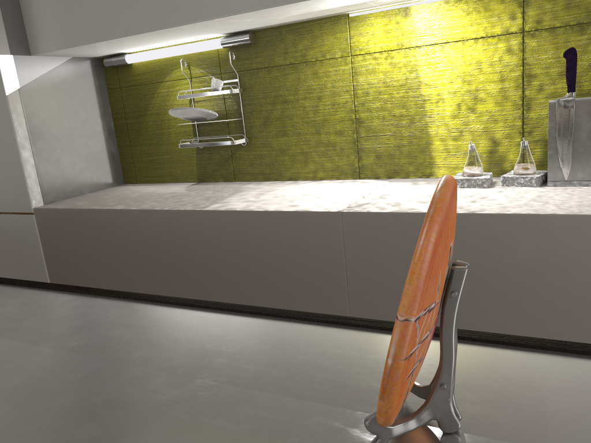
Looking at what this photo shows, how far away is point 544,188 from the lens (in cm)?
136

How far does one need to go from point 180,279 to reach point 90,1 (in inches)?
38.1

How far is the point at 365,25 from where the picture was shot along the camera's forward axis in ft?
5.38

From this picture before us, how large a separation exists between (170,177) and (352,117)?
33.8 inches

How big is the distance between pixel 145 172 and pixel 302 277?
43.1 inches

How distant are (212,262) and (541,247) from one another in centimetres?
92

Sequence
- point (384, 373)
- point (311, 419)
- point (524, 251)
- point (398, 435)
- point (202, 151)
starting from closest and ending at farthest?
point (384, 373) → point (398, 435) → point (311, 419) → point (524, 251) → point (202, 151)

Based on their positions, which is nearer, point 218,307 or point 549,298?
point 218,307

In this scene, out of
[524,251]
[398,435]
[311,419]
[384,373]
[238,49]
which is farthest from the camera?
[238,49]

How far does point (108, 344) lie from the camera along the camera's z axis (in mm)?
592

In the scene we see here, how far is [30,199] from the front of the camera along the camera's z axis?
1.90 m

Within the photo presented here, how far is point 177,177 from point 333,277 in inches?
40.2

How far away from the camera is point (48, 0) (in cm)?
178

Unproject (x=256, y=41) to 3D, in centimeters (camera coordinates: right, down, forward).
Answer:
(-14, -64, 183)

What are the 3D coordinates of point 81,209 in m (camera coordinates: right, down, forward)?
(-0.75, -0.04, 1.78)

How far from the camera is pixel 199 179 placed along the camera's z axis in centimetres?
210

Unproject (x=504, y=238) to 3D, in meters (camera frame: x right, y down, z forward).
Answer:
(0.48, 0.04, 1.16)

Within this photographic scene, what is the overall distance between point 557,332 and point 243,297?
0.85 metres

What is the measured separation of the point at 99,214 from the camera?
1.75 metres

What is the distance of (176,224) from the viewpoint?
160 centimetres

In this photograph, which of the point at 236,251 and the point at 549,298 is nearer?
the point at 549,298

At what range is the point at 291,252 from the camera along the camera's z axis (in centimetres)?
144

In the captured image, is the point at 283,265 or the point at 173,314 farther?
the point at 283,265
